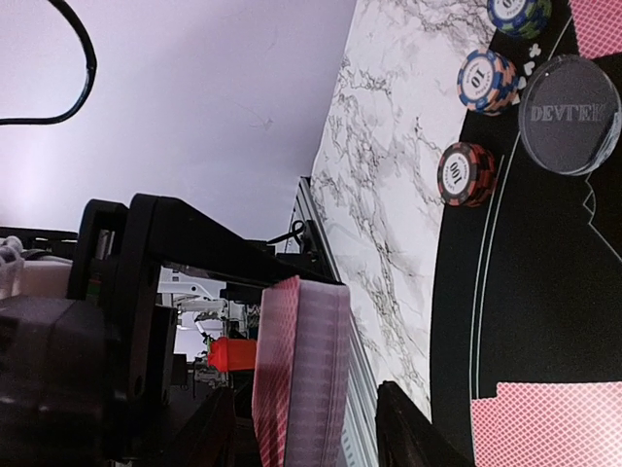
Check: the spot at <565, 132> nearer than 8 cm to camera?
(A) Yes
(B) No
B
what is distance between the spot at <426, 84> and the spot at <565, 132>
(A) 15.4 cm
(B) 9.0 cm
A
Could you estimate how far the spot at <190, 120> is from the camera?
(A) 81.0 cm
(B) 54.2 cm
B
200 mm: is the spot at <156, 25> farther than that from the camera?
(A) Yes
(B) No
A
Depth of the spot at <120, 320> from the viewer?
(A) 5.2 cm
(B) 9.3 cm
B
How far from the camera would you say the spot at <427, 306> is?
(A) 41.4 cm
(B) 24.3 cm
B
